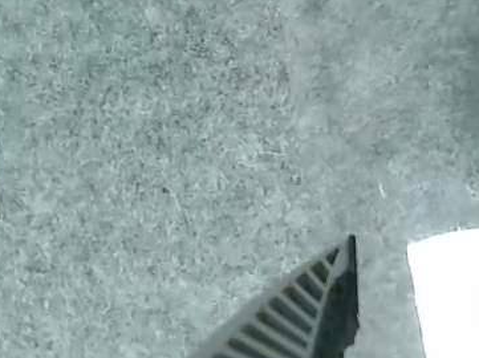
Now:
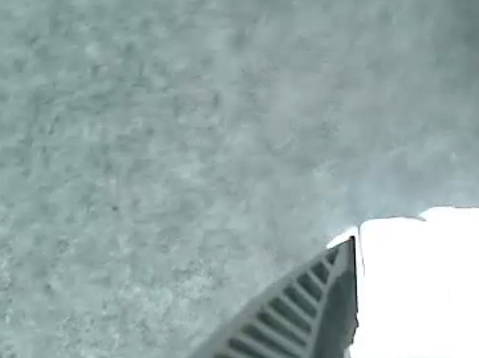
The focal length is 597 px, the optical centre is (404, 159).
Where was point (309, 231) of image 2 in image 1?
[380, 231]
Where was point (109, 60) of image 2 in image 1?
[169, 25]
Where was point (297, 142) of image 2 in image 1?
[371, 127]
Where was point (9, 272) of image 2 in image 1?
[51, 253]
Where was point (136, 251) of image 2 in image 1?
[184, 240]
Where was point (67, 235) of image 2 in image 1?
[112, 217]
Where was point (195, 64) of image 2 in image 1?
[262, 33]
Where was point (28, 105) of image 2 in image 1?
[81, 73]
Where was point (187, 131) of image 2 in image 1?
[249, 109]
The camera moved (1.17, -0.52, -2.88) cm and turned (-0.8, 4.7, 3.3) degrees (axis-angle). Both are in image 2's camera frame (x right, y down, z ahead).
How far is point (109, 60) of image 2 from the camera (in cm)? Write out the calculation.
In image 1: (169, 25)
Lens distortion: small
Corrected for the turn = (169, 25) rotated by (0.8, -4.7, -3.3) degrees = (102, 27)
Disparity in y = 27 - 60 = -33 px
Pixels from centre = 27 - 159 = -132 px
Depth = (focal length * move down - pixels from centre * move ahead) / disparity = (597 * (-0.52) - (-132) * (-2.88)) / (-33) = (-310.44 - 380.16) / (-33) = -690.6 / (-33) = 20.9 cm
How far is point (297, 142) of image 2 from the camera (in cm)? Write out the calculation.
In image 1: (371, 127)
Lens distortion: small
Corrected for the turn = (371, 127) rotated by (0.8, -4.7, -3.3) degrees = (319, 122)
Disparity in x = 319 - 297 = 22 px
Pixels from centre = 319 - 404 = -85 px
Depth = (focal length * move right - pixels from centre * move ahead) / disparity = (597 * 1.17 - (-85) * (-2.88)) / 22 = (698.49 - 244.8) / 22 = 453.69 / 22 = 20.6 cm
